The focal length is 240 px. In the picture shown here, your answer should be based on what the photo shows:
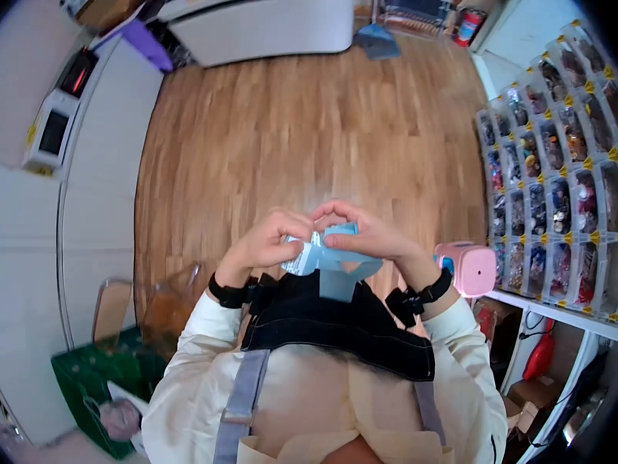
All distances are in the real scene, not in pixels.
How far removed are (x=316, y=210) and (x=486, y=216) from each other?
4.474 feet

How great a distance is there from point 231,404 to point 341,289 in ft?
0.721

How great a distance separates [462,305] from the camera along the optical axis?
295 millimetres

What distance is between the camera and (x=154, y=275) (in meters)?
1.373

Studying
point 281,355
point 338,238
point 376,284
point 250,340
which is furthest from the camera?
point 376,284

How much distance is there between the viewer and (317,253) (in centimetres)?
28.9

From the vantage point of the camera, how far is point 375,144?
1.296m

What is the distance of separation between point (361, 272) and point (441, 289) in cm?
12.6

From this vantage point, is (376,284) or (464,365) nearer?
(464,365)

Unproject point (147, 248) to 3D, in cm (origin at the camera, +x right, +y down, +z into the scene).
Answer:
(-112.9, 11.2, 138.9)

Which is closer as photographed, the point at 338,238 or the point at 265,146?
the point at 338,238

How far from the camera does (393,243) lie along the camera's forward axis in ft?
0.938

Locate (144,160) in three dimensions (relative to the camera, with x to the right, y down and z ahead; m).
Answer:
(-1.233, -0.545, 1.419)

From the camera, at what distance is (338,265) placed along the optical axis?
1.027ft

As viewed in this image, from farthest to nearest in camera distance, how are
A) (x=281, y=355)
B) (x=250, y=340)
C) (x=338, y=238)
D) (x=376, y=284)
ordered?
(x=376, y=284), (x=338, y=238), (x=250, y=340), (x=281, y=355)

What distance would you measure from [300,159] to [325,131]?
236 mm

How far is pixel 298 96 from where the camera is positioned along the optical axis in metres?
1.331

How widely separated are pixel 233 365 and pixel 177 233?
1420 mm

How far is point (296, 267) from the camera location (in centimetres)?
29.4

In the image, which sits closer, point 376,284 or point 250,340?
point 250,340

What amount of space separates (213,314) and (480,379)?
374 millimetres

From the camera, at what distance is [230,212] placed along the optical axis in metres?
1.366

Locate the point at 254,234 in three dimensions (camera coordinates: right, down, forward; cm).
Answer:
(-6.7, 0.3, 28.8)
